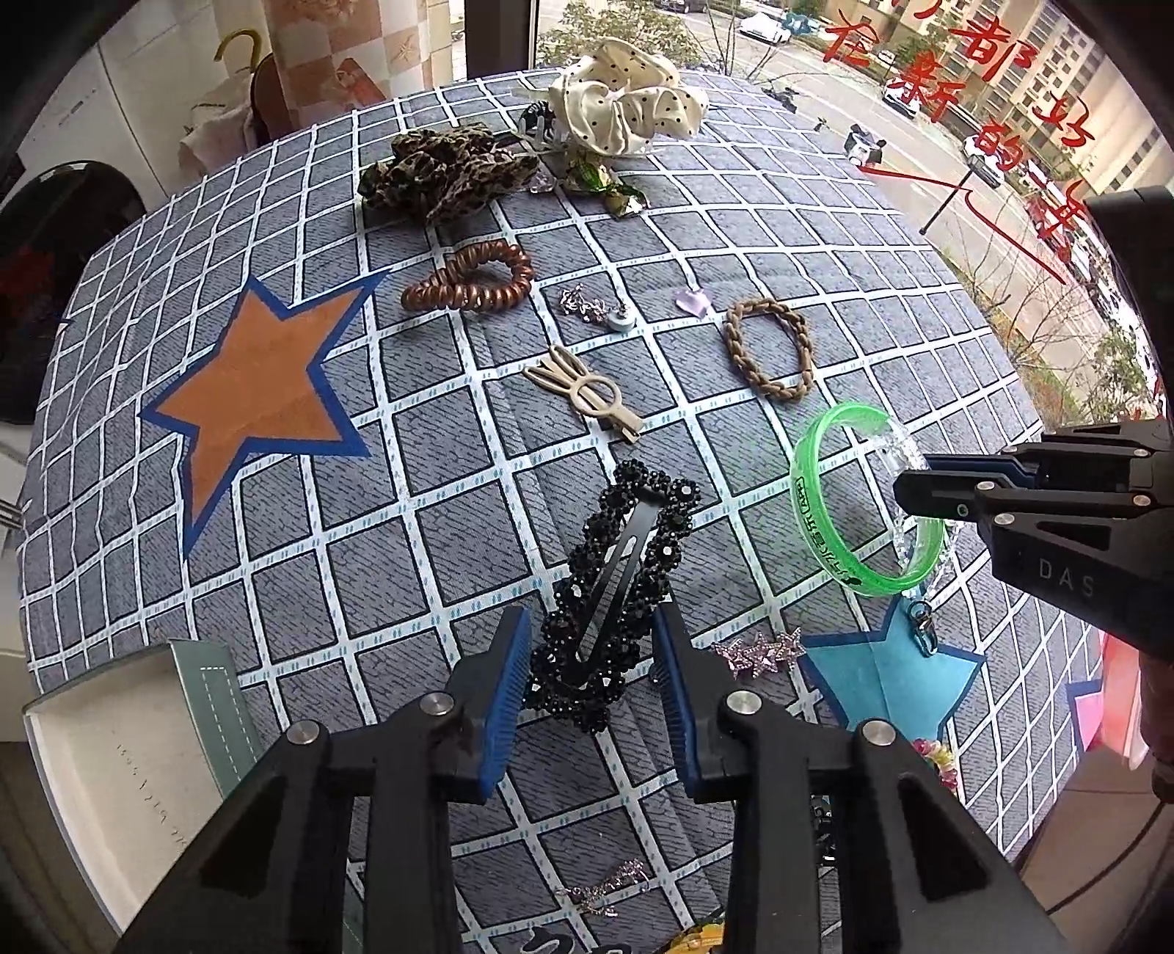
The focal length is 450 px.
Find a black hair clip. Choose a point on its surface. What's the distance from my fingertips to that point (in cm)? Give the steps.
Where the fingertips would meet: pixel (590, 619), depth ≈ 13.1 cm
Black hair clip: pixel (577, 684), depth ≈ 11.9 cm
Ahead = object depth − fingertip depth = 11.9 − 13.1 = -1.2 cm
Right of the fingertips ≈ -0.4 cm
Down from the fingertips ≈ 1.6 cm
Distance = √(ahead² + right² + down²) = √((-1.2)² + (-0.4)² + 1.6²) = 2.0 cm
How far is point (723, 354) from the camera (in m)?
0.198
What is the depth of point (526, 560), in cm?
16.0
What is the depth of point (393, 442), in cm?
16.9
